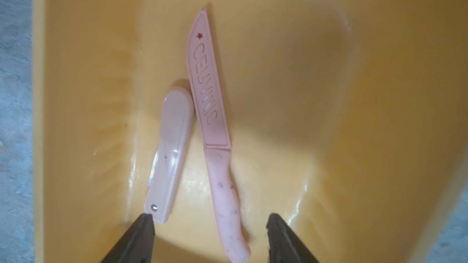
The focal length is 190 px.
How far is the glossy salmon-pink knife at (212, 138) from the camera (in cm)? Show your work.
Real size ≈ 1.9 cm
Opposite edges: (202, 140), (228, 135)
Apparent size = sqrt((228 - 202)^2 + (140 - 135)^2) = 26 px
Distance = focal length * real size / apparent size = 190 * 1.9 / 26 = 13.9 cm
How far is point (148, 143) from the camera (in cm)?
15.2
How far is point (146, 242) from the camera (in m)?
0.084
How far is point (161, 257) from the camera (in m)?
0.172
